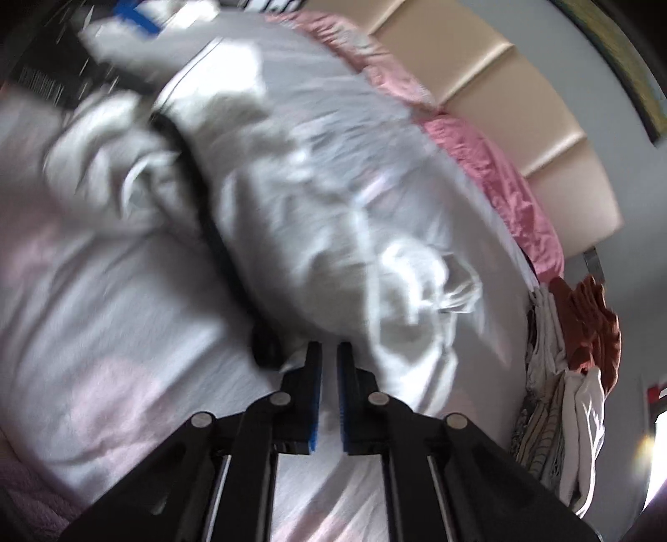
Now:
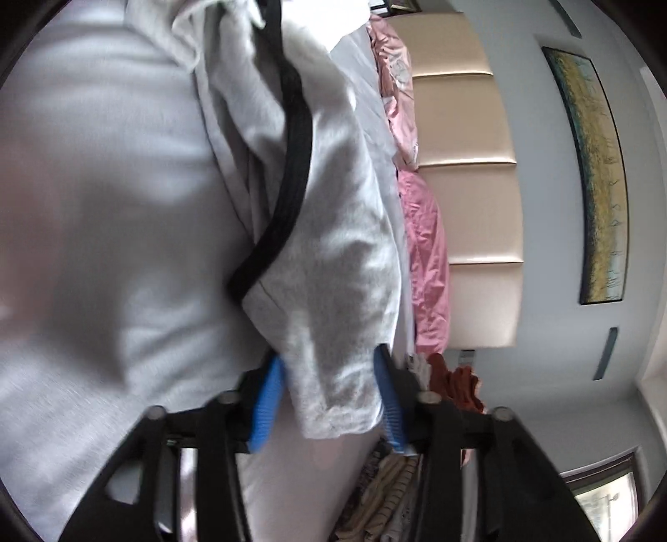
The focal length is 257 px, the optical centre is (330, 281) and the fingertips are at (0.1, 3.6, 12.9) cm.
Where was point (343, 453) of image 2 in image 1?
[480, 409]
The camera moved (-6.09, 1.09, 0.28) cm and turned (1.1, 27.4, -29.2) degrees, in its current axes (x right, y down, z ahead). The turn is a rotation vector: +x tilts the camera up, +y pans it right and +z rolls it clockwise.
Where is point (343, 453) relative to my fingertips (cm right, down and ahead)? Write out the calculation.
In image 1: (480, 409)
Lens distortion: too large to triangulate
Estimated depth: about 24.8 cm
Right of the camera: about 1.5 cm
Down from the camera: about 19.9 cm
Offset = (right, down, depth) - fingertips = (1.5, 19.9, 24.8) - (0.1, 3.6, 12.9) = (1.4, 16.3, 11.9) cm
Between the fingers? no
